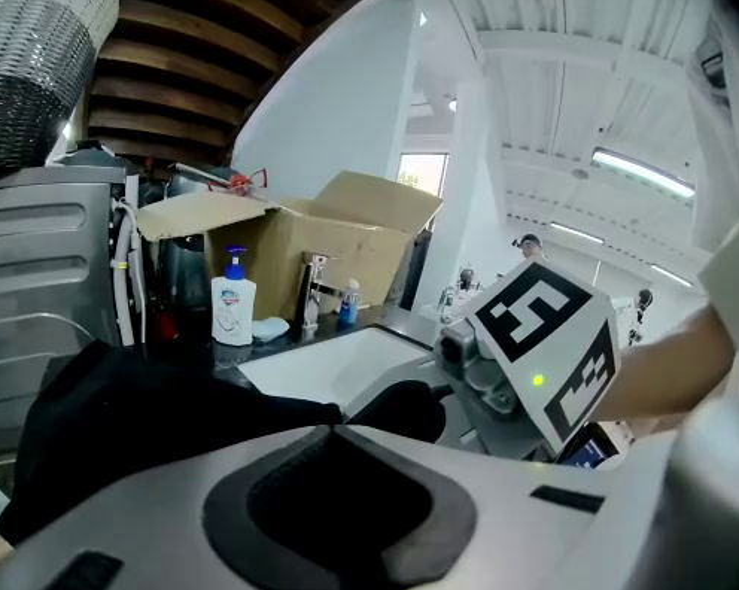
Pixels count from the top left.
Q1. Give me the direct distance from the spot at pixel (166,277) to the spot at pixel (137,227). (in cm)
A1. 101.0

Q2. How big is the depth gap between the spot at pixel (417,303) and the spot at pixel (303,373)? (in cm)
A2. 145.8

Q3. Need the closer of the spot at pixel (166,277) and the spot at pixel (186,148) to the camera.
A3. spot at pixel (166,277)

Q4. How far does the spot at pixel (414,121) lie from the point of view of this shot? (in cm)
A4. 377.6

